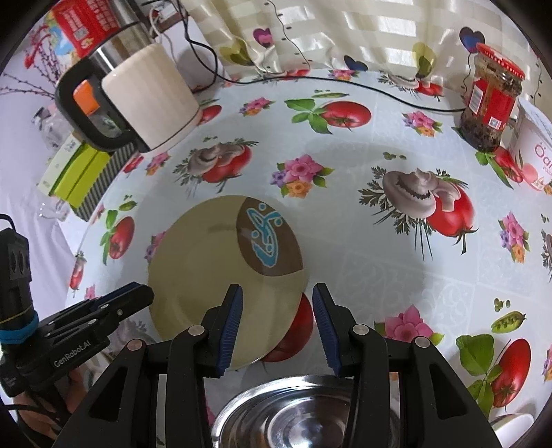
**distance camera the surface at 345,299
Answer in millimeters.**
144 millimeters

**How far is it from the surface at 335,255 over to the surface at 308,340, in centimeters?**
6.7 centimeters

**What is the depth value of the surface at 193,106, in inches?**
11.8 inches

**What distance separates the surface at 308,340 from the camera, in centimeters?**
13.8 centimeters

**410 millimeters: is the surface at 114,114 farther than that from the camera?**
nope

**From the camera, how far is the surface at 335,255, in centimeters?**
15.9 centimeters

